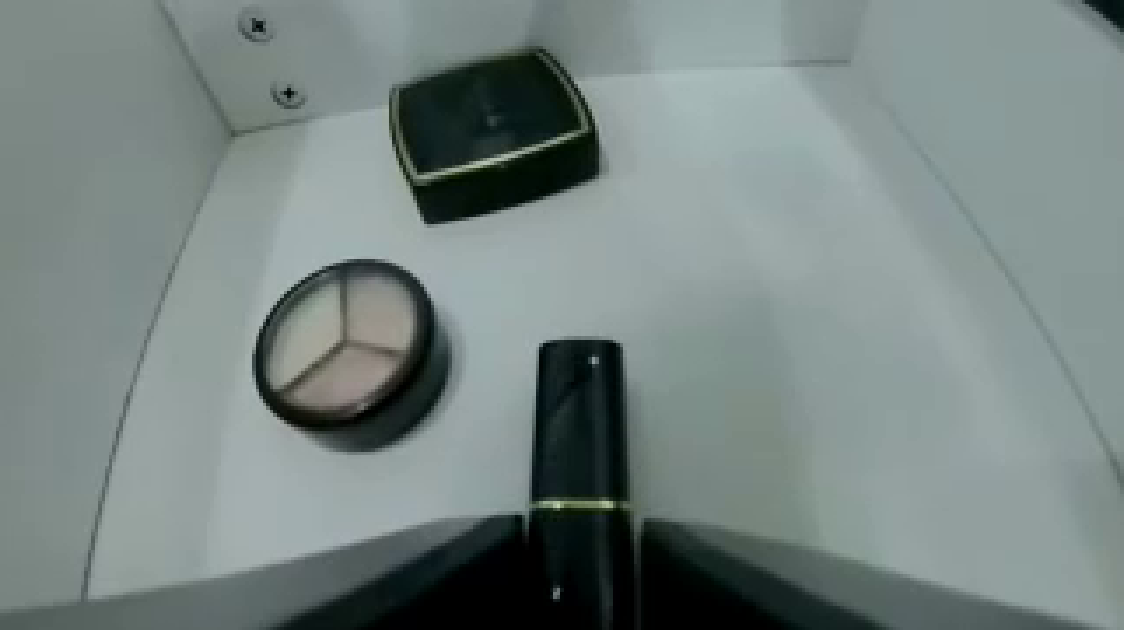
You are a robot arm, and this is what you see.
Input: Tell me how wide the black square compact at (488, 131) is. Give it in centimeters.
Output: 6.3 cm
Input: How much distance separates the camera from the round eyeshadow compact at (355, 348), in centimeters?
Output: 12.5 cm
Input: Range to the black lipstick, in centimeters?
Output: 12.1 cm
